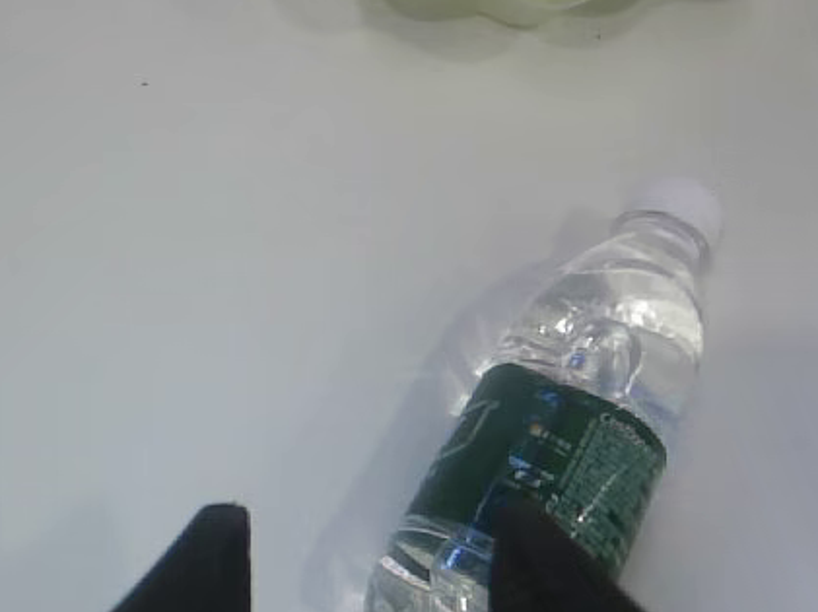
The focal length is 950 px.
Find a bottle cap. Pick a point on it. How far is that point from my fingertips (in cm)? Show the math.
Where the fingertips would meet: at (370, 571), depth ≈ 12.0 cm
Bottle cap: at (682, 197), depth ≈ 31.8 cm
Ahead = object depth − fingertip depth = 31.8 − 12.0 = 19.8 cm
Right of the fingertips ≈ 10.7 cm
Down from the fingertips ≈ -7.2 cm
Total distance = √(ahead² + right² + down²) = √(19.8² + 10.7² + (-7.2)²) = 23.6 cm
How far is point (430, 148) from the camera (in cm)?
38.4
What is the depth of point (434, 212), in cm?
36.8
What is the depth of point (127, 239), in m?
0.366
